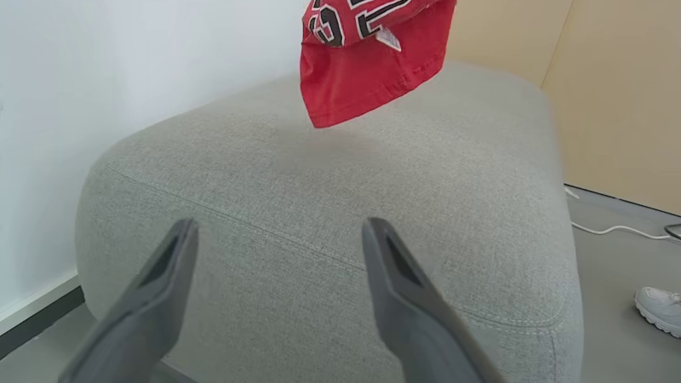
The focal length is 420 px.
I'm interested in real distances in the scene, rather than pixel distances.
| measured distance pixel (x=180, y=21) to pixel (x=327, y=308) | 0.57 m |
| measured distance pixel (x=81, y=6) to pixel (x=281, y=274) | 0.45 m |
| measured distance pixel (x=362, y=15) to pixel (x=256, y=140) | 0.19 m |
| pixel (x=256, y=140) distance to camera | 0.49 m |
